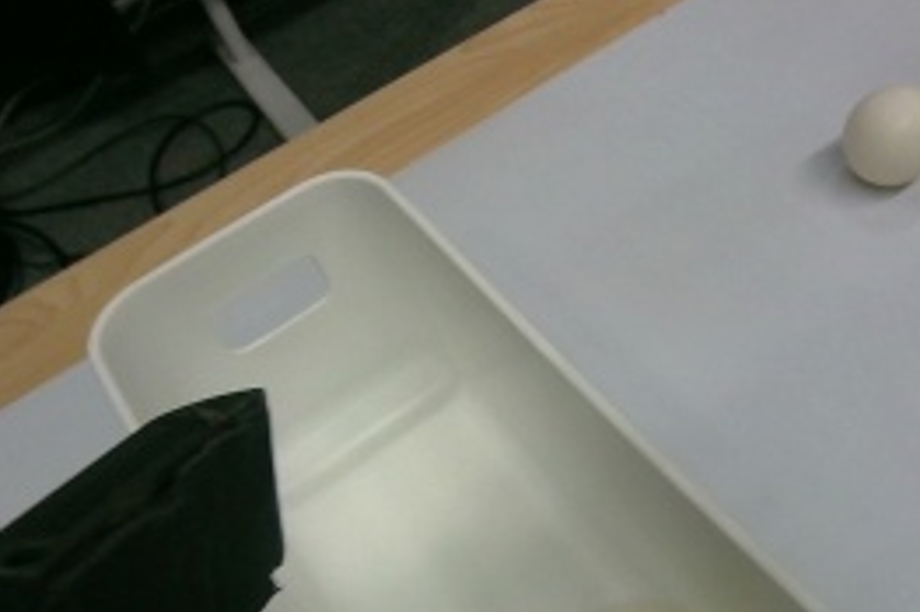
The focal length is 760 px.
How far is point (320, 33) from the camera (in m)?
1.671
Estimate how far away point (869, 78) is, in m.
0.369
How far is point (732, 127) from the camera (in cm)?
36.4
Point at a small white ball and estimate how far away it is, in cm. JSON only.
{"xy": [893, 124], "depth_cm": 30.3}
